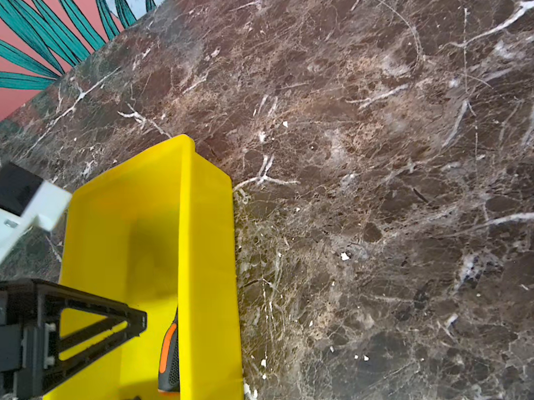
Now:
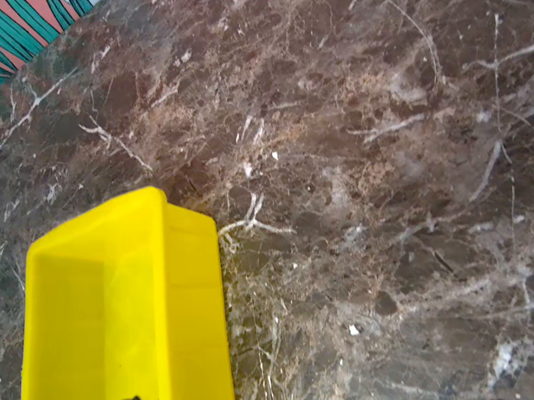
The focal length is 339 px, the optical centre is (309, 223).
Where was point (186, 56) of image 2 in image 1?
[215, 52]
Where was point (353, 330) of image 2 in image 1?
[344, 256]
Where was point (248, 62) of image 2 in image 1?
[267, 54]
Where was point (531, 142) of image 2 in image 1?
[490, 99]
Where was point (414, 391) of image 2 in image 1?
[393, 300]
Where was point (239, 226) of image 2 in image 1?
[252, 182]
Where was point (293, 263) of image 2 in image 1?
[296, 208]
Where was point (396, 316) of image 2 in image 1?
[380, 241]
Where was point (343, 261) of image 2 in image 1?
[338, 202]
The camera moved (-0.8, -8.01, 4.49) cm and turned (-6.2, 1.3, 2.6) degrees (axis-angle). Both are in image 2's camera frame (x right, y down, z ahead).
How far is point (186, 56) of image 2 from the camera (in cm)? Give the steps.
Match in image 1: (215, 52)
Lens distortion: small, but non-square pixels can throw off triangulation
Depth ~ 38.0 cm
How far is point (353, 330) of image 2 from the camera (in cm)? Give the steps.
Match in image 1: (344, 256)
Lens distortion: small, but non-square pixels can throw off triangulation
Depth ~ 25.0 cm
